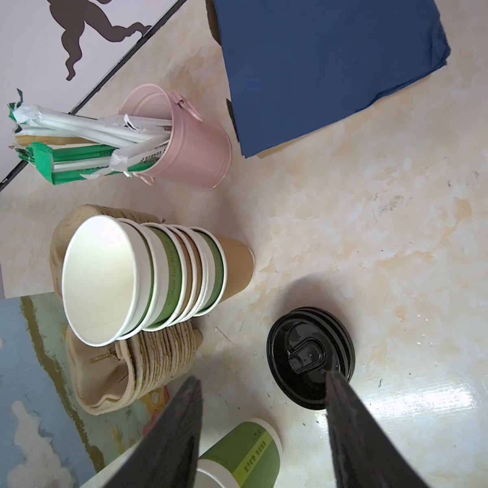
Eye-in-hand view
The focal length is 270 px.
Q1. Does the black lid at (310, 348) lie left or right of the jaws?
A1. right

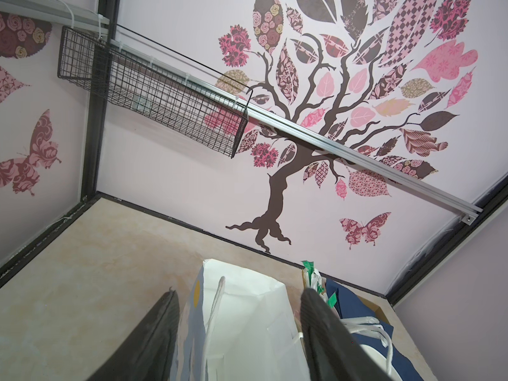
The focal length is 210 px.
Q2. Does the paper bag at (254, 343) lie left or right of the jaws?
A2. right

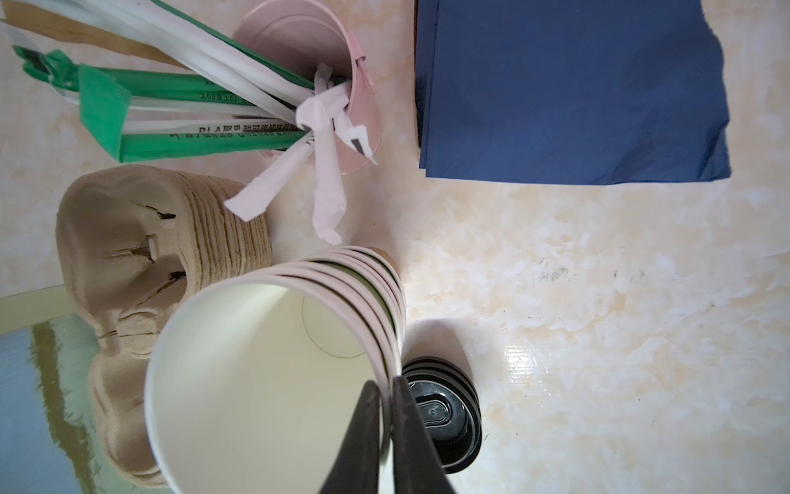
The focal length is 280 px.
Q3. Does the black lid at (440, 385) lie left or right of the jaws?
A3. right

